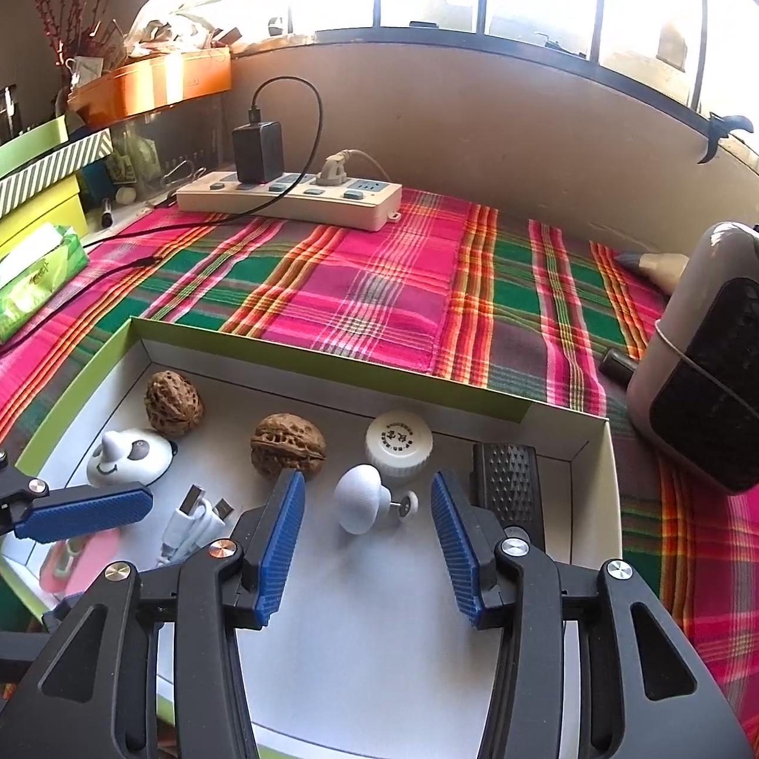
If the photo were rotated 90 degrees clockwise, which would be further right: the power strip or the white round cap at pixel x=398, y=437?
the power strip
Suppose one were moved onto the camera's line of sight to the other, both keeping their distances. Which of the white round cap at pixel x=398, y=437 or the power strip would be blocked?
the power strip
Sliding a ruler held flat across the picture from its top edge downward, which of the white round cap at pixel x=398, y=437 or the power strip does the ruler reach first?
the power strip
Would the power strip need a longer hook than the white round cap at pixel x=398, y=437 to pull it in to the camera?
yes
